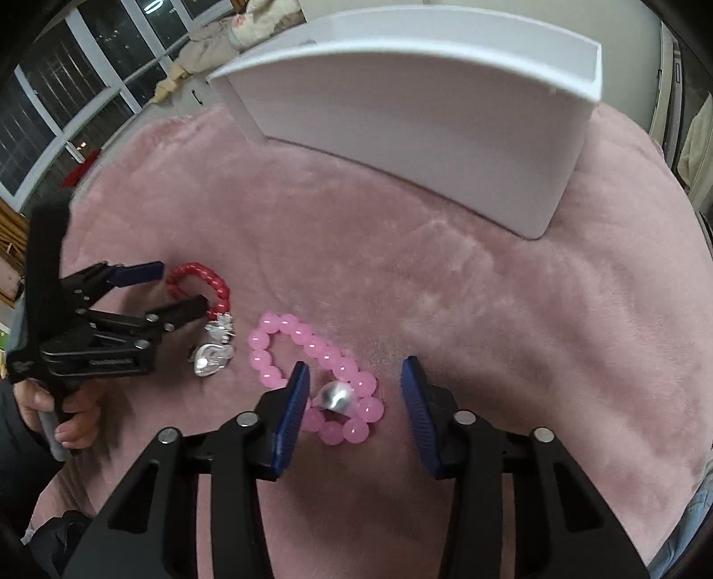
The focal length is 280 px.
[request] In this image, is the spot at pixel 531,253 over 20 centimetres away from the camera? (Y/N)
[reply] N
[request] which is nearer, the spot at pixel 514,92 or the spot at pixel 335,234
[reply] the spot at pixel 514,92
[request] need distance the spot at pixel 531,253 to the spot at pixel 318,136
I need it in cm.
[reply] 17.4 centimetres
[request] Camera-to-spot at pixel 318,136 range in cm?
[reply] 18.9 centimetres
